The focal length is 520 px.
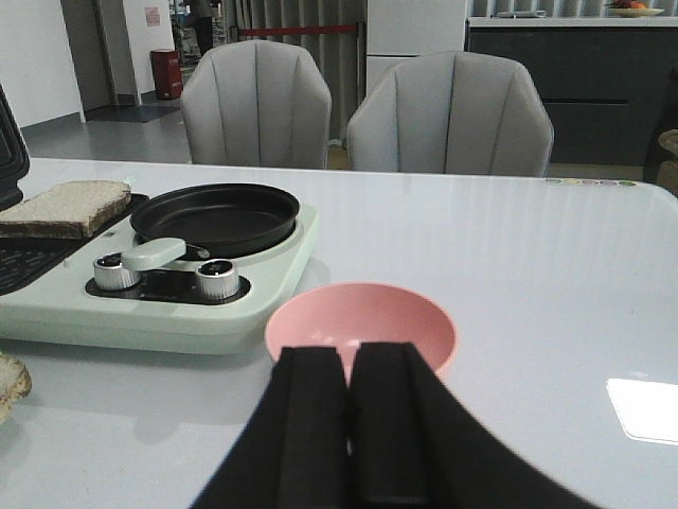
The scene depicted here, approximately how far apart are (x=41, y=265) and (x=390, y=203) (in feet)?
1.52

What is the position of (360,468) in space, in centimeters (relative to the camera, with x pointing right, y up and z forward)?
(0.4, -3.5, 8.2)

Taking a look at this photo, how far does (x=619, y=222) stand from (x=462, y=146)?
657 millimetres

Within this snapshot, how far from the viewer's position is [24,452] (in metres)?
0.34

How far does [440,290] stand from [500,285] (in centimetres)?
6.4

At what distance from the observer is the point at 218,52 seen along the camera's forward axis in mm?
1740

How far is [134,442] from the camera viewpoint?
0.35 metres

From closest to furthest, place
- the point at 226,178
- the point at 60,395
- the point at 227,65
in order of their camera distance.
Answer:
the point at 60,395 → the point at 226,178 → the point at 227,65

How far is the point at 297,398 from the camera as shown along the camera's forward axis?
0.304 feet

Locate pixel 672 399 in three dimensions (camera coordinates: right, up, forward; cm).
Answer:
(24.2, -11.3, 37.8)

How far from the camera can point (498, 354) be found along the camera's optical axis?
42.8 centimetres

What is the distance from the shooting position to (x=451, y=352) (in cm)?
33.2

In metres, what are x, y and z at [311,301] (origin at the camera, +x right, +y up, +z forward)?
(-0.019, -0.046, 0.405)

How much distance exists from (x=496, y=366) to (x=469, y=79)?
3.376ft

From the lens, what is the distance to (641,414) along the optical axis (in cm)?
36.5

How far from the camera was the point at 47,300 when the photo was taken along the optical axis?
1.322 feet

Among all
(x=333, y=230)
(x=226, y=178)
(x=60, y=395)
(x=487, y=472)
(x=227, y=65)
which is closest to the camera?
(x=487, y=472)

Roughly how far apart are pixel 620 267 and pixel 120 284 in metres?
0.50

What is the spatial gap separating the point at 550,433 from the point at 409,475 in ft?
1.03

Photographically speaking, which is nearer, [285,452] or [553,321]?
[285,452]

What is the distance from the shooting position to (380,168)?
131.4cm

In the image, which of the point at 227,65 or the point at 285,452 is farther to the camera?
the point at 227,65
